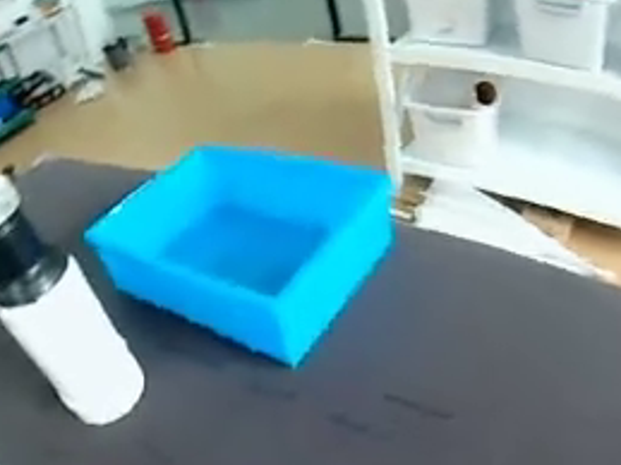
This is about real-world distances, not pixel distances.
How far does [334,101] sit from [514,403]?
2.548 meters

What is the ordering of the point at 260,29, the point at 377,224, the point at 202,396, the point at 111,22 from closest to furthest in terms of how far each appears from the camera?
the point at 202,396 < the point at 377,224 < the point at 260,29 < the point at 111,22

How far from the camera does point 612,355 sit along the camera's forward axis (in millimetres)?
325

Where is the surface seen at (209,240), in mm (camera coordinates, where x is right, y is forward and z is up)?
(-102, 511, -7)

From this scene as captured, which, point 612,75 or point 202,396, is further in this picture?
point 612,75

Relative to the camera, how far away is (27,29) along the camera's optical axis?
3945mm

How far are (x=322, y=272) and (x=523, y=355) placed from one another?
0.161 meters

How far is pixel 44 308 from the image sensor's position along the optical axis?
279mm

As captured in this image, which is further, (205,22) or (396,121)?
(205,22)

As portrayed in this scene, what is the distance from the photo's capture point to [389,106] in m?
1.584

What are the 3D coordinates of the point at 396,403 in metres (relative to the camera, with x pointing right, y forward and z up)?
(0.060, 0.329, -0.116)

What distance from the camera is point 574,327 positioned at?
0.352m

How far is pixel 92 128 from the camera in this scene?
3.247 metres

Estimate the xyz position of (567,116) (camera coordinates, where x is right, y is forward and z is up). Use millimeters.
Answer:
(892, 1596, 441)

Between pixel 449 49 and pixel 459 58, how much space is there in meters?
0.040

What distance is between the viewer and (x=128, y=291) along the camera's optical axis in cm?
47.0

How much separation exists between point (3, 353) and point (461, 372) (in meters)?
0.433

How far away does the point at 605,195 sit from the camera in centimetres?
135.5

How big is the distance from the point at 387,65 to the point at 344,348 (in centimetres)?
129.2

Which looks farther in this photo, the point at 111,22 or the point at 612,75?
the point at 111,22

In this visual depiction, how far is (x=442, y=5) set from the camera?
1313mm

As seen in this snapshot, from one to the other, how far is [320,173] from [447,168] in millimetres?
1217

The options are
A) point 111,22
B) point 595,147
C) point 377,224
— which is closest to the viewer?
point 377,224
